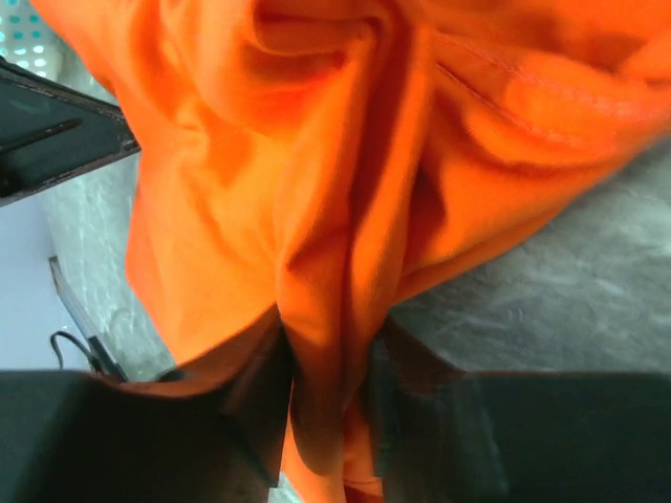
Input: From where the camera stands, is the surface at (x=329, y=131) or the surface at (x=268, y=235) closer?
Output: Should be the surface at (x=329, y=131).
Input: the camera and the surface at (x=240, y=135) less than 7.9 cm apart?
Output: No
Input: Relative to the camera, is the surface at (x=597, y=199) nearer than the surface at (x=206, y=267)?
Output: Yes
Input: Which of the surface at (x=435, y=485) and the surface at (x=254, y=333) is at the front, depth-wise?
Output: the surface at (x=435, y=485)
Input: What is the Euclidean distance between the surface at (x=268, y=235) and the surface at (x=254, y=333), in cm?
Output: Approximately 4.6 cm.
